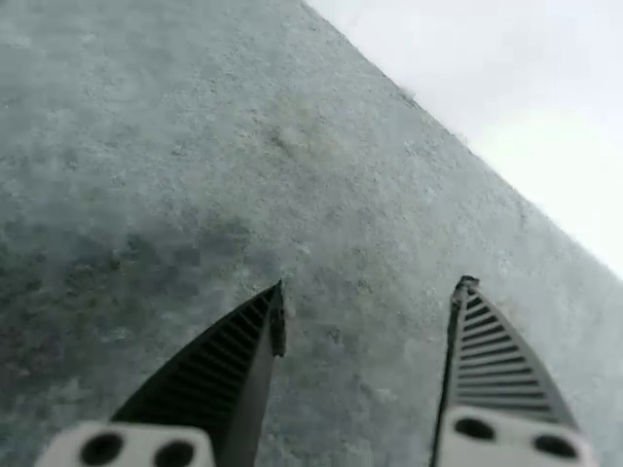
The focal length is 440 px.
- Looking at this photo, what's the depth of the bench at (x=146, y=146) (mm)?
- approximately 217 mm
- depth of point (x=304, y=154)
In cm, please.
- approximately 28 cm
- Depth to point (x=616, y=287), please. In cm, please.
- approximately 45 cm
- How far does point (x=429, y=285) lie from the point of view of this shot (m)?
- approximately 0.28 m
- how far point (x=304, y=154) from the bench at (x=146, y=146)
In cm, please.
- approximately 10 cm
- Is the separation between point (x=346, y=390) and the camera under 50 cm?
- yes
